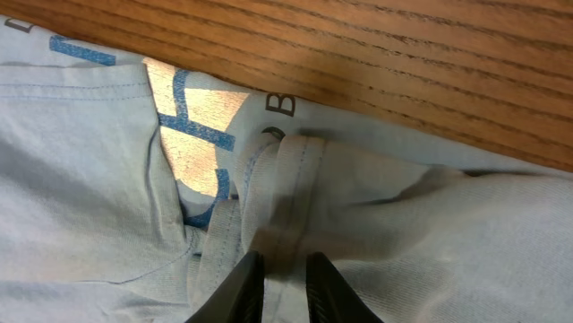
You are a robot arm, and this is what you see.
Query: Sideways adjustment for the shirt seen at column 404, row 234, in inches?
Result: It's 1.9 inches to the right.
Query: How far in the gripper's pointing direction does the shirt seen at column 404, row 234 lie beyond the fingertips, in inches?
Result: 0.9 inches more.
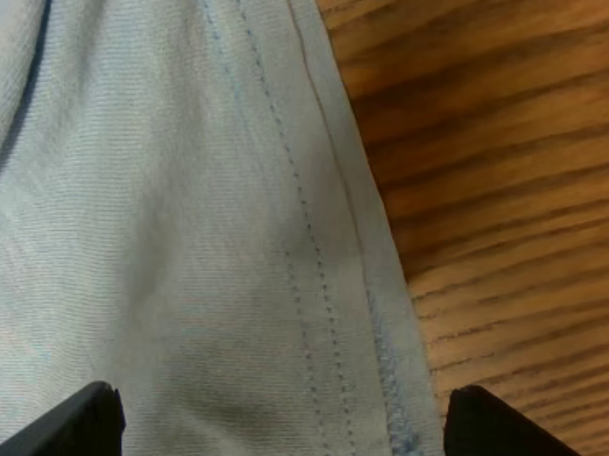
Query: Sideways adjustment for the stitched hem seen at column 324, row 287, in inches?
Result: It's 0.4 inches to the right.
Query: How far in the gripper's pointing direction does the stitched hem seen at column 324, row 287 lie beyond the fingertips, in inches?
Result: 1.2 inches more.
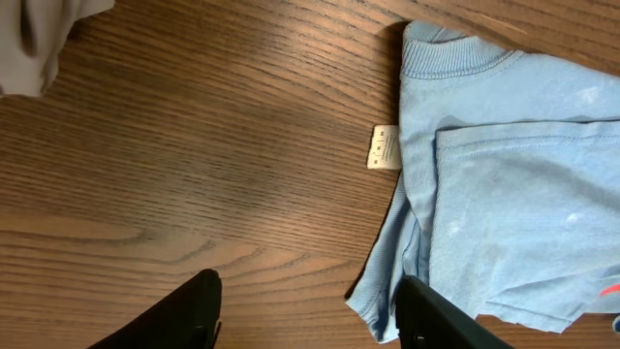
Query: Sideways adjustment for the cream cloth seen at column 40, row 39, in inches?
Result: It's 3.3 inches to the left.
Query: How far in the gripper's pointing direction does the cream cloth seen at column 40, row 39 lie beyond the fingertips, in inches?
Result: 1.4 inches more.
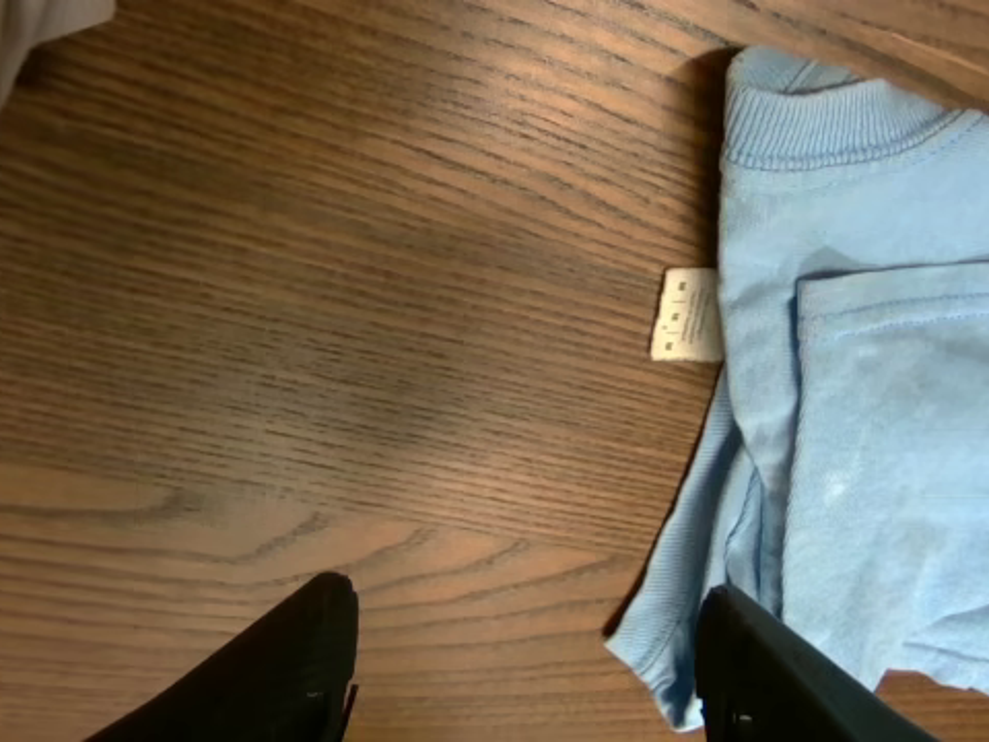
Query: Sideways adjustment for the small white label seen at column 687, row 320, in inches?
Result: It's 1.7 inches to the right.
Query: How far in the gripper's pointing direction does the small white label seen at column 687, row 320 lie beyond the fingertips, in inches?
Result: 4.0 inches more.
